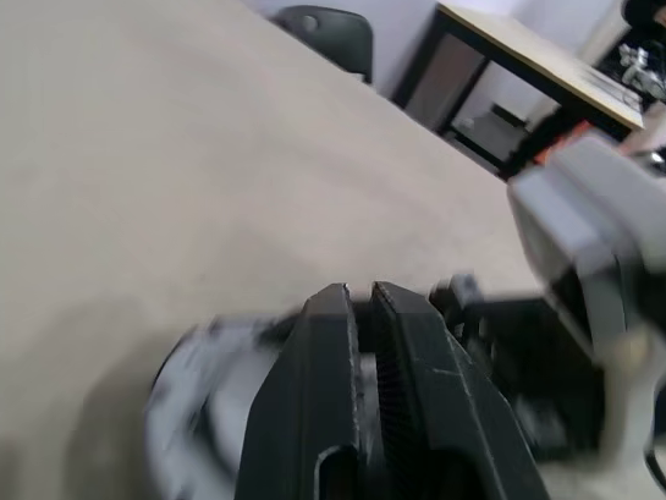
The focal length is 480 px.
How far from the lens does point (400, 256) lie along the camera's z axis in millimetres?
342

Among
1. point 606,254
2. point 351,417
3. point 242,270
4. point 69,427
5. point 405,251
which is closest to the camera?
point 351,417

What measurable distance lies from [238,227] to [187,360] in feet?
0.461

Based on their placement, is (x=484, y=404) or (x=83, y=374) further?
(x=83, y=374)

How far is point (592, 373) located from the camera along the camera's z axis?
0.142 meters

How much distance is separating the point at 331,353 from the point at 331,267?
0.750ft

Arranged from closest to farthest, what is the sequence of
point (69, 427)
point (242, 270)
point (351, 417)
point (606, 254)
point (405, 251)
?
point (351, 417) < point (606, 254) < point (69, 427) < point (242, 270) < point (405, 251)

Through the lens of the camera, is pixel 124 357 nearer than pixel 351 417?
No

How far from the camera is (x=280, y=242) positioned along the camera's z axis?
0.293 metres

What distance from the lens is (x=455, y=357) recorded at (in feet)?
0.231

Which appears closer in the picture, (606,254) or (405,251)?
(606,254)

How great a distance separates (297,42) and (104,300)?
20.19 inches

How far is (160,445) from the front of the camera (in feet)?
0.448

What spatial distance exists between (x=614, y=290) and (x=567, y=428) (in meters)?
0.058

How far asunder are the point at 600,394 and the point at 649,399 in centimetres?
1.2

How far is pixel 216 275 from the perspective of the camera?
25.1 centimetres

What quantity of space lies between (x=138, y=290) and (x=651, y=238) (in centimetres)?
20.3

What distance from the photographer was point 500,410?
0.065m

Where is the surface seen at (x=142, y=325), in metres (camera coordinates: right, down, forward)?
(-0.086, 0.034, 0.209)

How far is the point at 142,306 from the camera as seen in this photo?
8.53 inches

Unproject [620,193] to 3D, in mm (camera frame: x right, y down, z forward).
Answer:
(69, -14, 114)

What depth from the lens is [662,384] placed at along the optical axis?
5.35 inches

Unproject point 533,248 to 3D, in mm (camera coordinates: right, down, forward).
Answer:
(58, 0, 138)
